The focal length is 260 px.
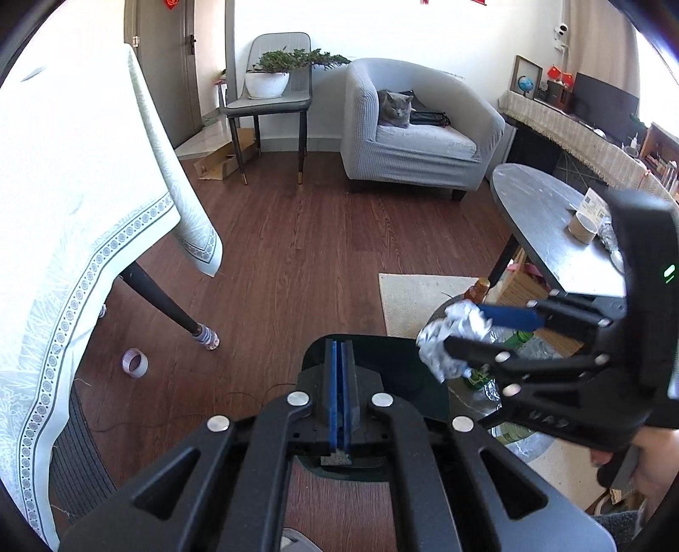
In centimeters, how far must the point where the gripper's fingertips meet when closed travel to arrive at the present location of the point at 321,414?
5.5

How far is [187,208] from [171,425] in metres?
0.540

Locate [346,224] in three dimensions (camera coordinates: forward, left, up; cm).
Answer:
(103.9, -4.0, 23.0)

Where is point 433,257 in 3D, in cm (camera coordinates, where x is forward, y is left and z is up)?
(94.1, -36.4, 8.8)

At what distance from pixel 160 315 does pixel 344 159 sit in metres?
0.992

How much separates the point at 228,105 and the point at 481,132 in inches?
45.94

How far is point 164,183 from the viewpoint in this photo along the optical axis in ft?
0.918

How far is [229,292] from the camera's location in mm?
785

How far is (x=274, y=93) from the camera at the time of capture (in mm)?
1001

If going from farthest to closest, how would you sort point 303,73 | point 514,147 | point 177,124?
point 177,124, point 514,147, point 303,73

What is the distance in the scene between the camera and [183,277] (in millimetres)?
818

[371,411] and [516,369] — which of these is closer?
[371,411]

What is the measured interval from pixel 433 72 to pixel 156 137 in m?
1.493

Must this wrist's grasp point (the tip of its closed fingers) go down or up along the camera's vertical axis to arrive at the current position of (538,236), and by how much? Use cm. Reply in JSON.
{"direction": "up", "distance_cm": 8.2}

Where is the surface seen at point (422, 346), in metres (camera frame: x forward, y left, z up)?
(0.169, -0.059, -0.045)

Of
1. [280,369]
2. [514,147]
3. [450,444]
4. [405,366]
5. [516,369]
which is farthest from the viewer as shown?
[514,147]

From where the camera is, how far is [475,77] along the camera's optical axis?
1.093m

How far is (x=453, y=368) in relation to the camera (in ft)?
0.526

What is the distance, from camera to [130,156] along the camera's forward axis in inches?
8.27

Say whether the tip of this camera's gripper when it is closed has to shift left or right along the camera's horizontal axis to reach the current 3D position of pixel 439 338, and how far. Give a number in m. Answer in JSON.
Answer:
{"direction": "right", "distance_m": 0.070}

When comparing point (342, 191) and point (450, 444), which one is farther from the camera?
point (342, 191)

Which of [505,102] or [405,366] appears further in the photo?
[505,102]

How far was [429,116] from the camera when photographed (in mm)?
1006

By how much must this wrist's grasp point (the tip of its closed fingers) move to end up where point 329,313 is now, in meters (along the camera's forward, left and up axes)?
(0.629, 0.020, -0.058)

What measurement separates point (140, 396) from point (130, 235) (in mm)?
555

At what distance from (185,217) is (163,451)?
573mm

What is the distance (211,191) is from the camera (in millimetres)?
1205
